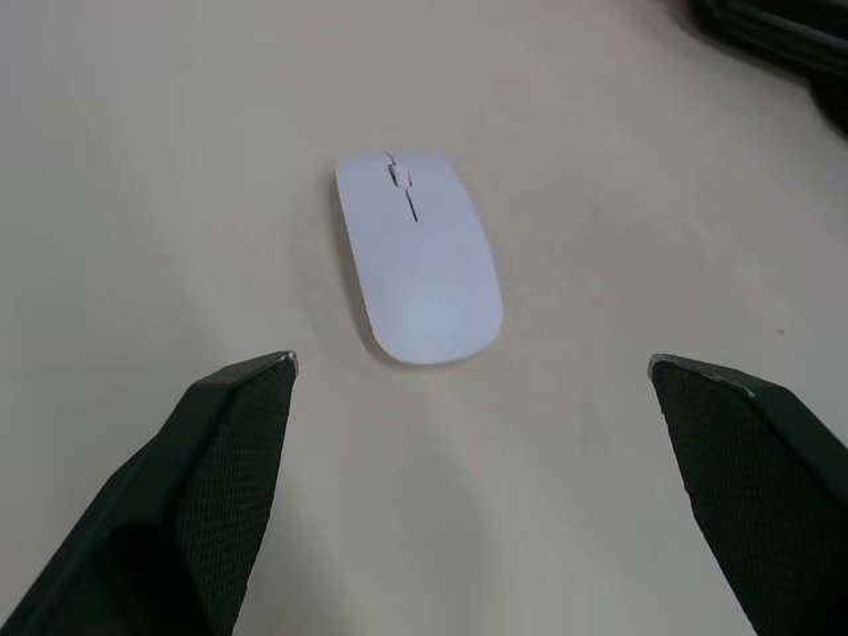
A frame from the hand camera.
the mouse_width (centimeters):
6
